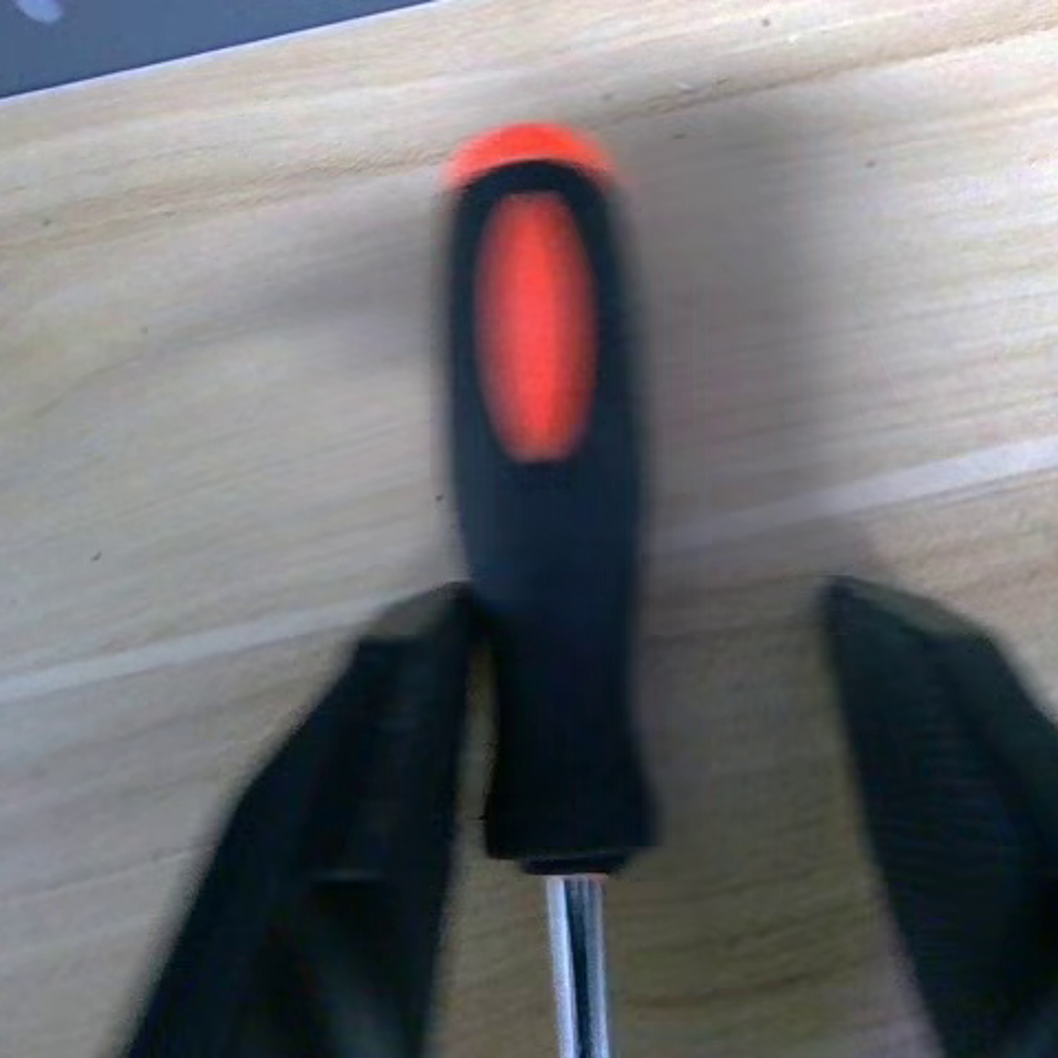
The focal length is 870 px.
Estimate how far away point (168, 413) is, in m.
0.12
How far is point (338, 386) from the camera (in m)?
0.12
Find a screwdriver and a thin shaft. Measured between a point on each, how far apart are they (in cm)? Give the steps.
Screwdriver: pixel (543, 395), depth ~ 9.5 cm
Thin shaft: pixel (574, 898), depth ~ 9.1 cm
Difference across the image ~ 5.4 cm
Depth difference = 9.5 - 9.1 = 0.4 cm
Total distance = sqrt(difference across the image**2 + depth difference**2) = sqrt(5.4**2 + 0.4**2) = 5.4 cm
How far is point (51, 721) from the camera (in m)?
0.11
